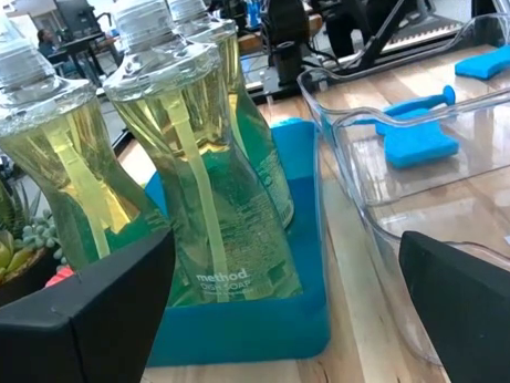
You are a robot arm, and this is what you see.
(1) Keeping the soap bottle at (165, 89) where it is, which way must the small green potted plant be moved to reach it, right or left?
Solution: Right
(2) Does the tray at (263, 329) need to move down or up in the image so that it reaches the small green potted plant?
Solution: Up
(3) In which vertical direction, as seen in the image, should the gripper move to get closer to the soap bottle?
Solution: Up
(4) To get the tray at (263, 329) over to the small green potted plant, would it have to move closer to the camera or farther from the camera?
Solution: Farther
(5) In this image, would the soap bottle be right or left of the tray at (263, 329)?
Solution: Left
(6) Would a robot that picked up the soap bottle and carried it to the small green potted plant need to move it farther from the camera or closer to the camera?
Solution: Farther
